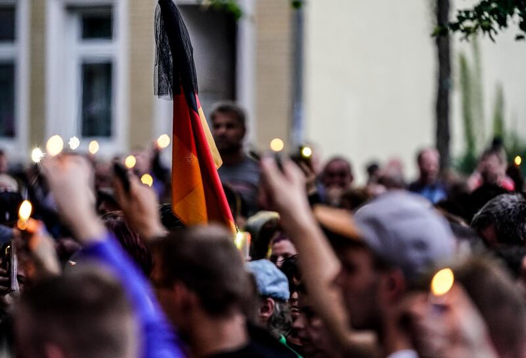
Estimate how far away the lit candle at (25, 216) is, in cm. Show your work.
Endpoints: (28, 200), (20, 229)
Actual size ≈ 10.0 cm
Apparent size = √((28 - 20)² + (229 - 200)²) = 30 px
Focal length ≈ 1850 px
Distance = focal length × actual size / apparent size = 1850 × 10.0 / 30 = 616.7 cm
